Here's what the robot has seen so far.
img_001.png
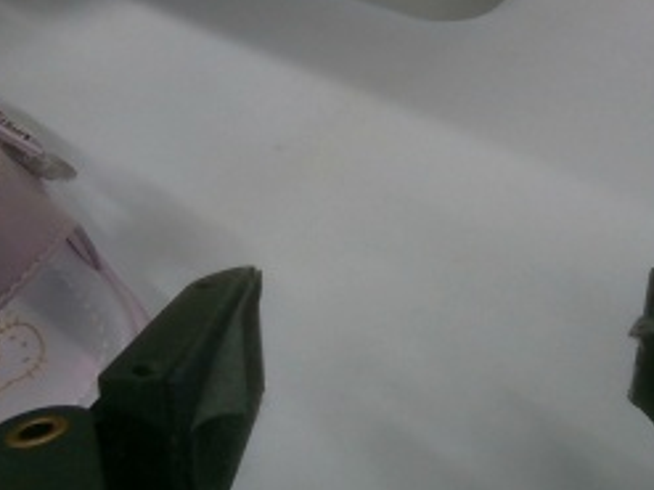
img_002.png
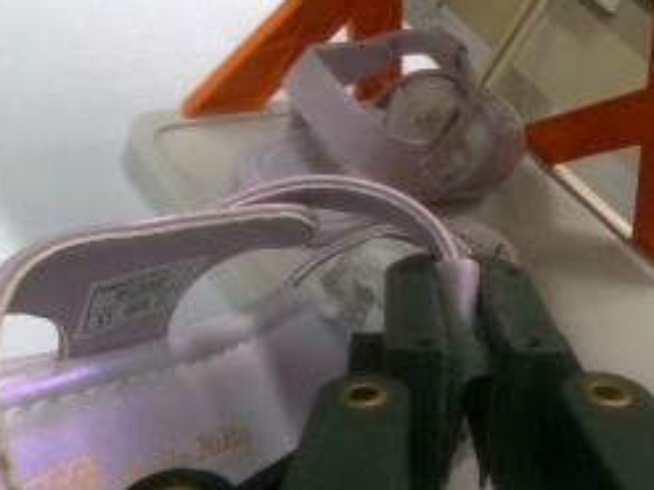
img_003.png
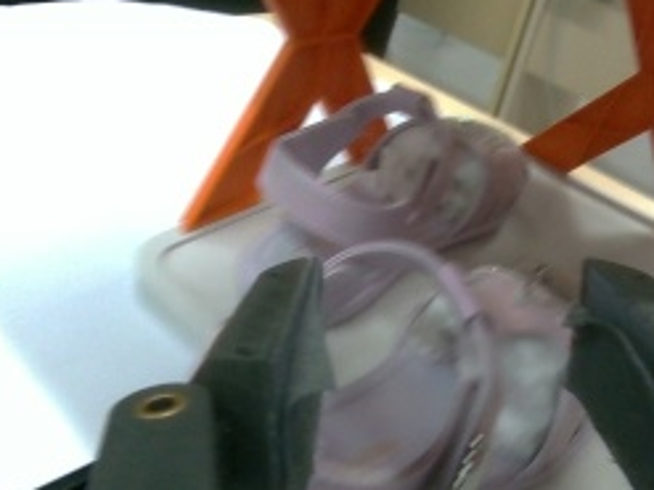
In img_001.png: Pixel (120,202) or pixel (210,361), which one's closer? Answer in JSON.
{"result": "pixel (210,361)"}
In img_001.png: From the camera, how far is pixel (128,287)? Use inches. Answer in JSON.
{"result_in": 6.5}
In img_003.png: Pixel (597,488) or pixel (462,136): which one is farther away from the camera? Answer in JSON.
{"result": "pixel (462,136)"}
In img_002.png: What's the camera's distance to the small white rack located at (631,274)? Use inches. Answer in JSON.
{"result_in": 12.6}
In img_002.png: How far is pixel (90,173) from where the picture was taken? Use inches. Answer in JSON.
{"result_in": 8.7}
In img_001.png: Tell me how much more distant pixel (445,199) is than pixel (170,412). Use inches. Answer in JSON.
{"result_in": 4.1}
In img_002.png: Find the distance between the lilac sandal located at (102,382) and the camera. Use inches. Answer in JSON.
{"result_in": 5.7}
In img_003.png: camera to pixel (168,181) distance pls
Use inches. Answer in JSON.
{"result_in": 12.2}
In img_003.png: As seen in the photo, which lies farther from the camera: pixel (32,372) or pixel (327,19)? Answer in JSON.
{"result": "pixel (327,19)"}
